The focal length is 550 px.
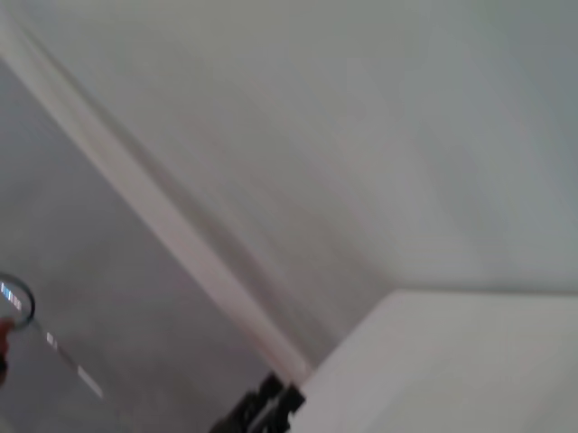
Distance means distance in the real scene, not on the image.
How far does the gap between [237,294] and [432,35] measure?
1.213m

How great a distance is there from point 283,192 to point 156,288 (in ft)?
2.914

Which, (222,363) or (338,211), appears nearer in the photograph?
(338,211)

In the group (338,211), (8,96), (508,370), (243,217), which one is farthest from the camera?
(8,96)

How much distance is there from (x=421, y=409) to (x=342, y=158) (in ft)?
0.993

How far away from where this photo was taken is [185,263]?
162.2 cm

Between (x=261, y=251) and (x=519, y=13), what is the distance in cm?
84.6

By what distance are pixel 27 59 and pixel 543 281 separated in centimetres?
147.5

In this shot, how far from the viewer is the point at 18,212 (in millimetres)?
1602

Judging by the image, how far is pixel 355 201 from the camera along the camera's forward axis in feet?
2.378

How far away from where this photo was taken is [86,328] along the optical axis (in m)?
1.658

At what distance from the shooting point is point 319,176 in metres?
0.752

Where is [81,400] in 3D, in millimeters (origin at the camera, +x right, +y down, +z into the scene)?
(-655, 564, 1696)

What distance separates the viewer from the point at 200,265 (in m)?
1.615

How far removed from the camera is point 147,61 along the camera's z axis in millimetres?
936

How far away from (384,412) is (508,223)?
234 mm

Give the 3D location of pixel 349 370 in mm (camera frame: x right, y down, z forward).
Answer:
(71, 197, 708)

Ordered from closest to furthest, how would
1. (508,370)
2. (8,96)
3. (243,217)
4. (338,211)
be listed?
1. (508,370)
2. (338,211)
3. (243,217)
4. (8,96)

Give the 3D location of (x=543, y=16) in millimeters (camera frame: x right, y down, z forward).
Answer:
(166, -135, 369)

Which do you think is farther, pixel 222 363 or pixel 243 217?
pixel 222 363

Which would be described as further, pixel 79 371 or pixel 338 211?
pixel 79 371

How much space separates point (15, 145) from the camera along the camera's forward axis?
5.159 feet

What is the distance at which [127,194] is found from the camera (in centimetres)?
159.3
